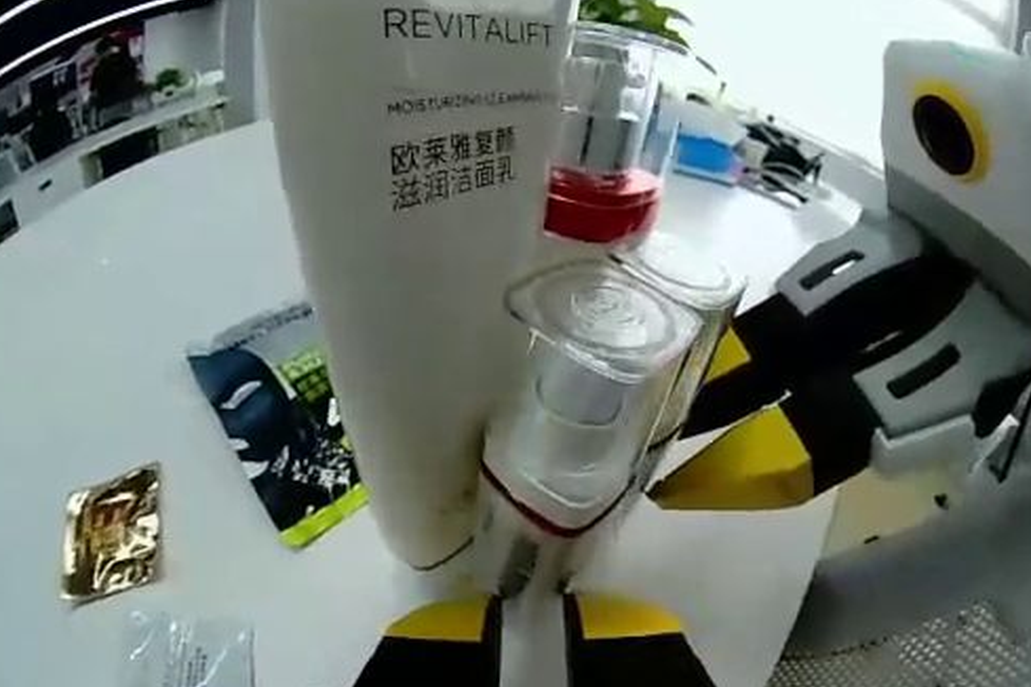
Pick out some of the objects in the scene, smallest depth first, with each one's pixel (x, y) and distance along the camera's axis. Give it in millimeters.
clear plastic bottle: [606, 348]; 64 mm
clear plastic bottle: [682, 270]; 81 mm
clear red container: [620, 123]; 82 mm
black green packet: [264, 378]; 205 mm
blue box: [703, 156]; 620 mm

